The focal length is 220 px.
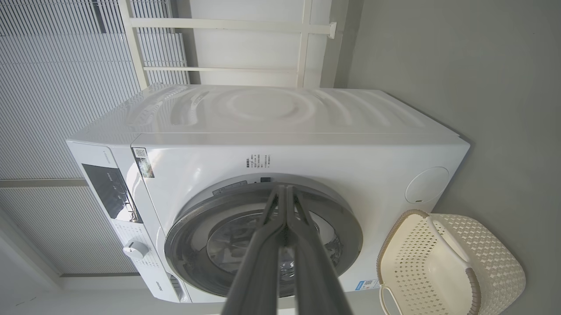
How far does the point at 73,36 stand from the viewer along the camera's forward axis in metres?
1.098

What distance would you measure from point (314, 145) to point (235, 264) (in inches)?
15.68

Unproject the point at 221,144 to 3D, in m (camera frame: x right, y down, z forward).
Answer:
(-0.112, -0.059, 0.423)

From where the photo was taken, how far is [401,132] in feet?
1.637

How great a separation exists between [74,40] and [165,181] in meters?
1.327

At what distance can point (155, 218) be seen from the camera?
50.2 centimetres

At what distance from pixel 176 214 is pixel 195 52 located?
1.031m

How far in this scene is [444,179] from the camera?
1.628 ft

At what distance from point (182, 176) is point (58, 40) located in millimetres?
1394

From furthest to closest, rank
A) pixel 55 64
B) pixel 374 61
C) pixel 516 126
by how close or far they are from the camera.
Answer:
1. pixel 55 64
2. pixel 374 61
3. pixel 516 126

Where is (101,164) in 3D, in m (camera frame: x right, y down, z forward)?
(-0.354, -0.018, 0.420)

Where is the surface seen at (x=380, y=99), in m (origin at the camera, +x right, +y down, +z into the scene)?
(0.345, -0.254, 0.719)

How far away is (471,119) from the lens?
477mm

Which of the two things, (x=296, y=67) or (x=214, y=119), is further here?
(x=296, y=67)

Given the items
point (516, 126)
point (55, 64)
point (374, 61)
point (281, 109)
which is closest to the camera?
point (516, 126)

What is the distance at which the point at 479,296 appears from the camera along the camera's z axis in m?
0.325

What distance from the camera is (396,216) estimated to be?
0.549 metres

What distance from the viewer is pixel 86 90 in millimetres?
1256

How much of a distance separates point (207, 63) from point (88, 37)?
65.7 cm

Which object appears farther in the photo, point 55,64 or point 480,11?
point 55,64

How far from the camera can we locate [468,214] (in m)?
0.487

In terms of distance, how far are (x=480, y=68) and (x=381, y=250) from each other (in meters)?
0.497

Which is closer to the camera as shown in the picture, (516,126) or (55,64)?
(516,126)
